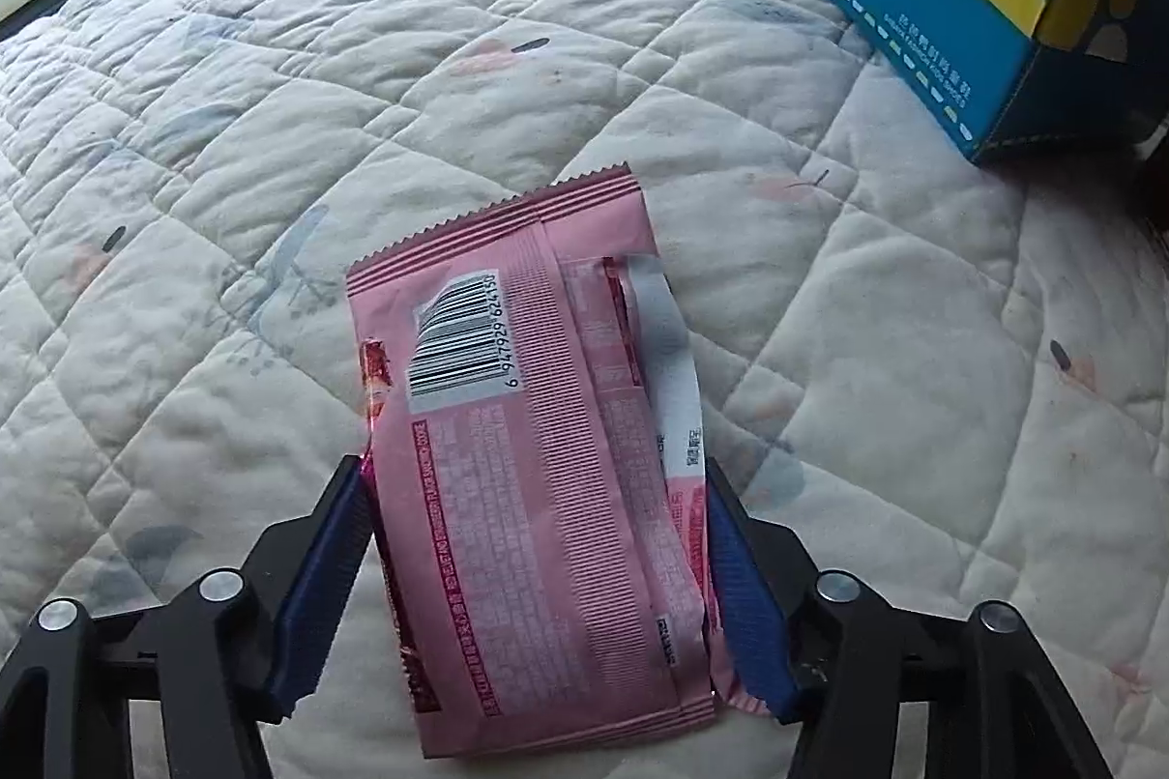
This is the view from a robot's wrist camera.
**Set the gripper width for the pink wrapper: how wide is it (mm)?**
68 mm

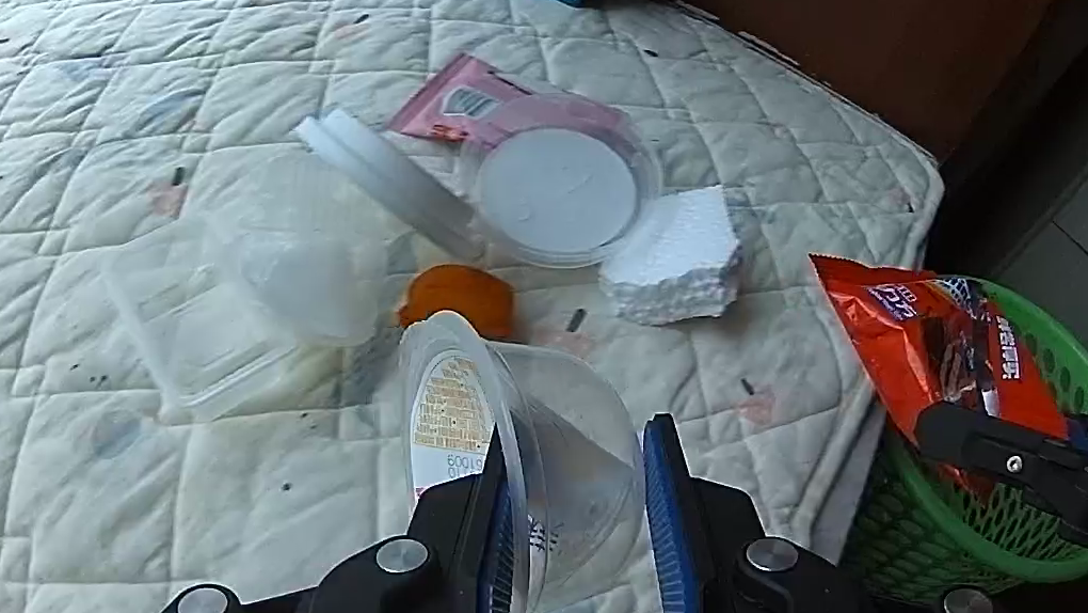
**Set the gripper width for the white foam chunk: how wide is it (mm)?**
65 mm

